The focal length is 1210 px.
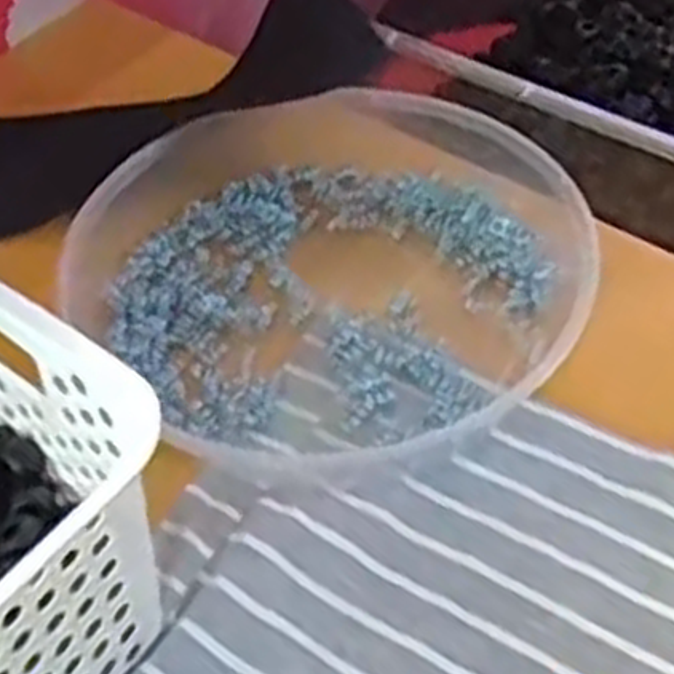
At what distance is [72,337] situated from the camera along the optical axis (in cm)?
38.9

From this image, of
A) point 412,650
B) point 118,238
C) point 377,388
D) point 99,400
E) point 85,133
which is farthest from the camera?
point 85,133

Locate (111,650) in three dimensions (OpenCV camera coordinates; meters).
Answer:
(-0.075, 0.104, 0.410)

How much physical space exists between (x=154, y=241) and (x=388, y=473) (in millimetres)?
171

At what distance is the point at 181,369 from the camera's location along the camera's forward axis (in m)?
0.527

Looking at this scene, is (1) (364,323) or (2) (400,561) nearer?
(2) (400,561)

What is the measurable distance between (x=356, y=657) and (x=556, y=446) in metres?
0.120

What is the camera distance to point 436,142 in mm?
628

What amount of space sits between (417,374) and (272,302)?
8.0 centimetres

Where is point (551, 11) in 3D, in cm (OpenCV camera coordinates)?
(13.6, -20.6, 76.2)

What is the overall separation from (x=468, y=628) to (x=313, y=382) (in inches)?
5.02

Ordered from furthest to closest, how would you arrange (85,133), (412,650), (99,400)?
(85,133)
(412,650)
(99,400)

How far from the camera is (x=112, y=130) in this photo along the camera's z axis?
0.692 meters

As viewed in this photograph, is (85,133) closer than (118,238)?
No

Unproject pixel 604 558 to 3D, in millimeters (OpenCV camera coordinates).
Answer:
(100, 83, 461)

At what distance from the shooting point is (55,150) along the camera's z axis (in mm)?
686

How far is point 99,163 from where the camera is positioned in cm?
69.6

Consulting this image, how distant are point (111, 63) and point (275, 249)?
0.706 ft

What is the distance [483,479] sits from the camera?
19.14 inches

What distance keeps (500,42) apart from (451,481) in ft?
1.240

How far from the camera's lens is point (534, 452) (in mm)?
491

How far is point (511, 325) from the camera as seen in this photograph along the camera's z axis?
20.98 inches

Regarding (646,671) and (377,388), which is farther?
(377,388)
